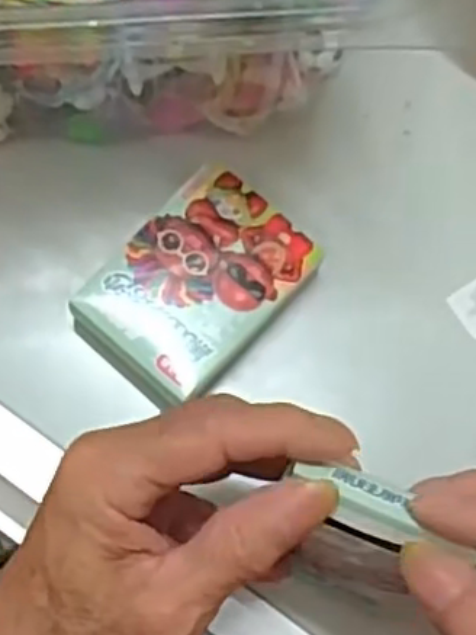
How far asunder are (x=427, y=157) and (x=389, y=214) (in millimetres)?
32

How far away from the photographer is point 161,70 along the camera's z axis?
0.38 metres

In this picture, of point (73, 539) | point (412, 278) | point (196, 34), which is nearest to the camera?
point (73, 539)

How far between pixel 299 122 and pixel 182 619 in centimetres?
24.4

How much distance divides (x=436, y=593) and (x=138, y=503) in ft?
0.31

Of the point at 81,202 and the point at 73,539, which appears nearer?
the point at 73,539

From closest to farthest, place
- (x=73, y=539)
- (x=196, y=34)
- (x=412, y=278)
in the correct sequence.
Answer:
1. (x=73, y=539)
2. (x=196, y=34)
3. (x=412, y=278)

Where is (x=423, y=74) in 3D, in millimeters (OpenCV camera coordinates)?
(86, -111, 453)

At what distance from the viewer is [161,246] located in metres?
0.39

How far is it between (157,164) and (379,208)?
103mm

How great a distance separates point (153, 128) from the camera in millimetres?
420

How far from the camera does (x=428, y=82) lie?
0.45m

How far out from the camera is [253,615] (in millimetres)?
366

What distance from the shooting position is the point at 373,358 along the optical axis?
1.343ft

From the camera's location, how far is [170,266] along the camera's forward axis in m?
0.39

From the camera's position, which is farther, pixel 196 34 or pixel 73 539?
pixel 196 34

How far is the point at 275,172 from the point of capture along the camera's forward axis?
0.42 metres

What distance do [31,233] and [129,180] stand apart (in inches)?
2.04

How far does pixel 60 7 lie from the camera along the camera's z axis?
1.041 ft

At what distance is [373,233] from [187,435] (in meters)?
0.18

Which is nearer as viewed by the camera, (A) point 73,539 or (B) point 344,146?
(A) point 73,539

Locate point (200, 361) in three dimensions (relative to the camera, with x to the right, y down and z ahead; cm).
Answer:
(-1.5, 1.8, 37.8)

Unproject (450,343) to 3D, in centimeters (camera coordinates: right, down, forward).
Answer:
(9.3, 1.3, 41.2)
